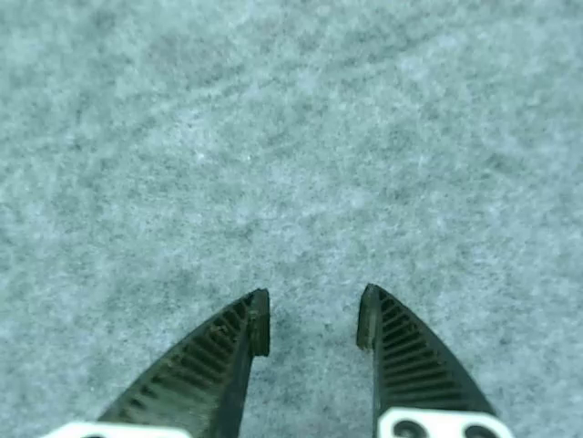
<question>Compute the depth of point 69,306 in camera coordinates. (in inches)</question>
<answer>5.3 in</answer>
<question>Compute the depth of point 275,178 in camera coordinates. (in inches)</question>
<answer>5.0 in</answer>
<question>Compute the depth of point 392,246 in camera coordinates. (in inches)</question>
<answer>5.0 in</answer>
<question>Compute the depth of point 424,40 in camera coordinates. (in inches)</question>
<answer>4.9 in</answer>
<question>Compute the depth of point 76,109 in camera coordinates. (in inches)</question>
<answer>5.2 in</answer>
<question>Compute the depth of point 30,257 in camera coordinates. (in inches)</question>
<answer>5.3 in</answer>
